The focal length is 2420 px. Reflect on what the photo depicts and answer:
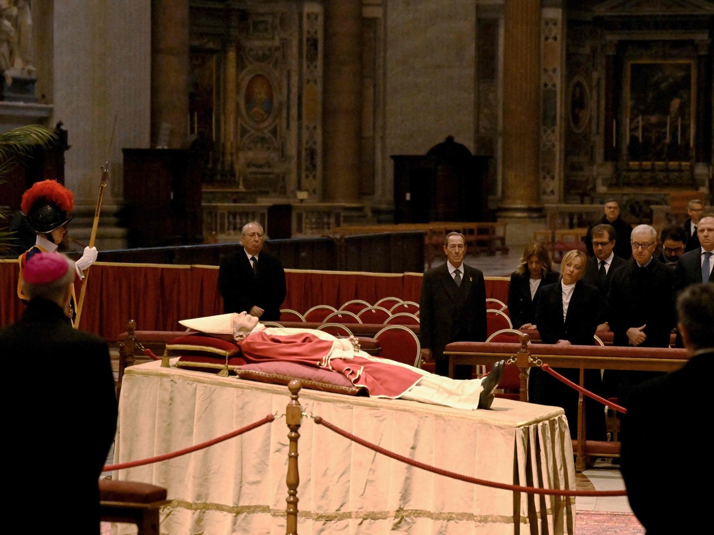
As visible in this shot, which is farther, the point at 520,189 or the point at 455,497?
the point at 520,189

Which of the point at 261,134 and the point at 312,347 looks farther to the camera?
the point at 261,134

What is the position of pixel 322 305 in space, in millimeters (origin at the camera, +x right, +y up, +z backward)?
(-367, -404, -25955)

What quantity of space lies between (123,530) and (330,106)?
44401 mm

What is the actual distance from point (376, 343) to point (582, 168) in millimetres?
45211

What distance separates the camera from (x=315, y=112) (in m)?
57.2

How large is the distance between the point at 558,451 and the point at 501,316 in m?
9.08

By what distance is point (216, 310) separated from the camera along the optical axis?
25.8 meters

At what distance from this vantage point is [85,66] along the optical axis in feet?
127

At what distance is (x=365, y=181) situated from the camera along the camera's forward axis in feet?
190

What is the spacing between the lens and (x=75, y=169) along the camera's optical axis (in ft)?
127

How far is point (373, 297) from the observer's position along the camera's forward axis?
2622cm

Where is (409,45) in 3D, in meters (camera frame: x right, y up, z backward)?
(1.22, 5.15, -56.09)

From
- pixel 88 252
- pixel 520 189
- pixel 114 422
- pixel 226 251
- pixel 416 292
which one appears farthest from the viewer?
pixel 520 189

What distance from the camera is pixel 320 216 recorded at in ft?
179

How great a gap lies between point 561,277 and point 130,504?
6875 millimetres

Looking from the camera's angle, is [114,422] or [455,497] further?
[455,497]

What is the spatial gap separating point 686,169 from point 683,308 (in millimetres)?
52640

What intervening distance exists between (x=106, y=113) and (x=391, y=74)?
17.8 metres

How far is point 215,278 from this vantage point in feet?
84.1

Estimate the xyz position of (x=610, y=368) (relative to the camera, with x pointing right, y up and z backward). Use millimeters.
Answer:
(1517, -602, -14424)

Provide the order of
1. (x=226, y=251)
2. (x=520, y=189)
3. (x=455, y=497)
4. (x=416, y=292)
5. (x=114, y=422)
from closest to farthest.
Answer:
(x=114, y=422), (x=455, y=497), (x=416, y=292), (x=226, y=251), (x=520, y=189)

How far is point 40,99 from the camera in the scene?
123 feet
